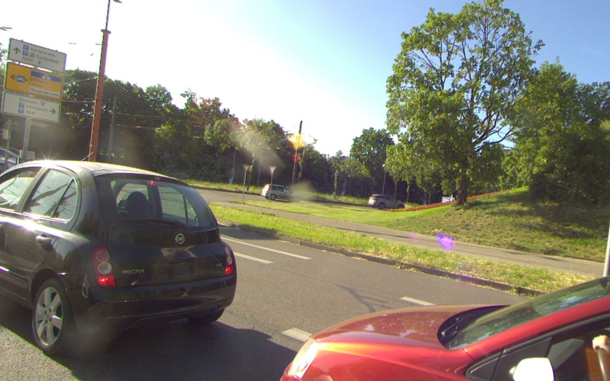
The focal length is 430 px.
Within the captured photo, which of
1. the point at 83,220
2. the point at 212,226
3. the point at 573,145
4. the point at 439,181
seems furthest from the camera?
the point at 439,181

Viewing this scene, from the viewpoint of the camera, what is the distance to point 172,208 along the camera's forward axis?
4190 mm

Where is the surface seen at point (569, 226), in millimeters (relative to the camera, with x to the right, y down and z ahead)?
(11185, 1457, 17279)

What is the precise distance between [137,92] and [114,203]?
77.7 m

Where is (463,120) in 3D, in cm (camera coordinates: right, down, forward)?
(881, -374, 2332)

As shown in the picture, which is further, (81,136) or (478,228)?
(81,136)

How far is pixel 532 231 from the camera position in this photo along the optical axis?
56.9 ft

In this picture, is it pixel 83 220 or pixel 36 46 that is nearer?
pixel 83 220

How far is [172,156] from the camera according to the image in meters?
74.6

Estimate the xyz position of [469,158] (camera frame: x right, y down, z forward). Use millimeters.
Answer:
(7480, -1411, 19085)

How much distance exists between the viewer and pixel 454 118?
1985 centimetres

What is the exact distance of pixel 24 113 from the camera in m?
21.6

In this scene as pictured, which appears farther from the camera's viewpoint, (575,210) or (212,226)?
(575,210)

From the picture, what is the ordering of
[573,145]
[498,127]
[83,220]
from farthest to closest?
[498,127] > [573,145] > [83,220]

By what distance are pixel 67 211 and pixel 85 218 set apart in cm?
77

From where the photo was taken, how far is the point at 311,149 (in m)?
62.7

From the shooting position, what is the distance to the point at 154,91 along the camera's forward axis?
7605 cm

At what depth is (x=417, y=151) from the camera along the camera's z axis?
2029 centimetres

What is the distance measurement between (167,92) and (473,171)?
66806 millimetres

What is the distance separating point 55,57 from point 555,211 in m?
24.5

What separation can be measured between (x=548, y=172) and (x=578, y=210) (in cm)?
305

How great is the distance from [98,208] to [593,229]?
18.4 m

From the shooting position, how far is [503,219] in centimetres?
1954
